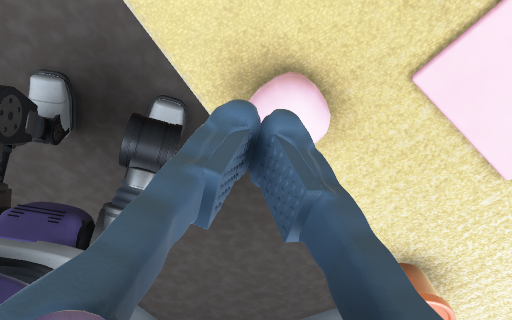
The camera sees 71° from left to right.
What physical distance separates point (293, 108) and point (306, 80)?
2.3cm

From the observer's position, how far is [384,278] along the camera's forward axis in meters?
0.082

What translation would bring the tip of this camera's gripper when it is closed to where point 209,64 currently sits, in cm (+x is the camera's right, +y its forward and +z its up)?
(-3.3, 12.7, 6.1)

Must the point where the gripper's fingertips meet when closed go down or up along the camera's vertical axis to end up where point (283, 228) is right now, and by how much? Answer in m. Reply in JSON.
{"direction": "down", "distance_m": 0.030}

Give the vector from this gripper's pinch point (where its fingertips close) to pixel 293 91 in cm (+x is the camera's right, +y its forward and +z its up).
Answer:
(2.5, 10.0, 3.6)

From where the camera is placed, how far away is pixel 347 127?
296mm

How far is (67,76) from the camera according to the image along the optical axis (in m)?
1.044

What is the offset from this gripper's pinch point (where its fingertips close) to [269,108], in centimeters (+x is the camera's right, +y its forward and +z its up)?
(1.0, 10.5, 2.5)

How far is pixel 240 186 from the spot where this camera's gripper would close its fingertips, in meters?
1.167

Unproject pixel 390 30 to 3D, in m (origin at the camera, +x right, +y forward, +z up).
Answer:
(0.093, 0.250, 0.090)

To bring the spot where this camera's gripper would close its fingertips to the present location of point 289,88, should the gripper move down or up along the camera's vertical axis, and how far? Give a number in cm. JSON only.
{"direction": "up", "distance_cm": 3.8}

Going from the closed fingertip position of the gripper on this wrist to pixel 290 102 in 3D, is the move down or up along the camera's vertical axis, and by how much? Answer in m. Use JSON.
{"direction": "up", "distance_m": 0.029}

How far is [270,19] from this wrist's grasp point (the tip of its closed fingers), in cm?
14.0

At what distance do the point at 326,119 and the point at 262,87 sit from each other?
0.163 feet

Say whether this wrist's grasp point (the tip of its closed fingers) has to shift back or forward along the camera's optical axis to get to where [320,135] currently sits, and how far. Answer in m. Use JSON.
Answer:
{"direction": "forward", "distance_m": 0.118}

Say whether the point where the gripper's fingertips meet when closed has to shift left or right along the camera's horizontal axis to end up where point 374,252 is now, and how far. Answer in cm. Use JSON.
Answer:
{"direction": "right", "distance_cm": 3.0}

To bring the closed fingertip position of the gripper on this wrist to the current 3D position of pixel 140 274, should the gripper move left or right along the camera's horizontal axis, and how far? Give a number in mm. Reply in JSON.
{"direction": "left", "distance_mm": 22}

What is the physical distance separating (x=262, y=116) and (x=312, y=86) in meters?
0.040

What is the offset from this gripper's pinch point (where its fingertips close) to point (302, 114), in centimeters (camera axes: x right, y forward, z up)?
(3.1, 10.3, 2.1)

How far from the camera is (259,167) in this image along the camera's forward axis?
0.419 ft
